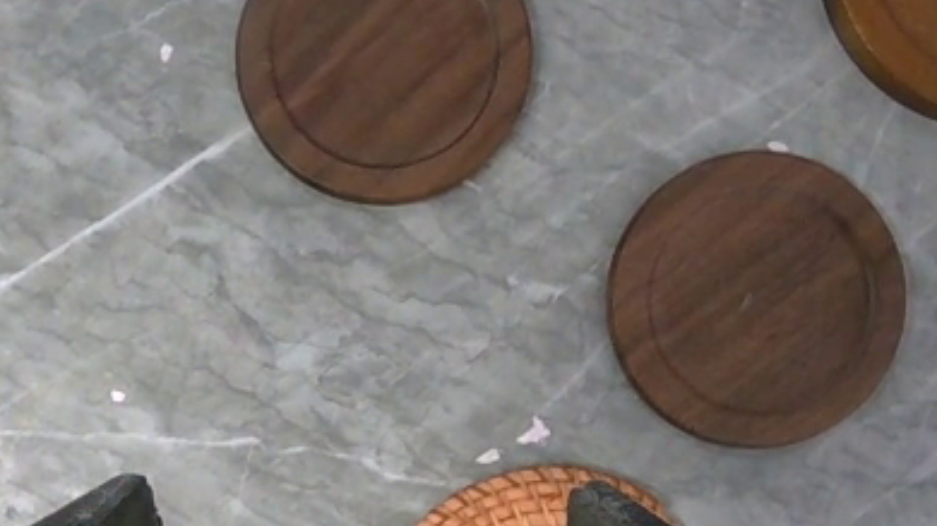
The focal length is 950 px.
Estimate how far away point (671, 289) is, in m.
0.286
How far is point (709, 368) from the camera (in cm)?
28.7
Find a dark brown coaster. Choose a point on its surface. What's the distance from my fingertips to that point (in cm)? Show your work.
Where the fingertips would meet: pixel (375, 489), depth ≈ 14.9 cm
Dark brown coaster: pixel (385, 30), depth ≈ 28.6 cm
Forward = object depth - fingertip depth = 28.6 - 14.9 = 13.7 cm
Right of the fingertips ≈ 0.0 cm
Down from the fingertips ≈ -12.4 cm
Distance = sqrt(forward^2 + right^2 + down^2) = sqrt(13.7^2 + 0.0^2 + (-12.4)^2) = 18.5 cm
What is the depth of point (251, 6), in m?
0.286
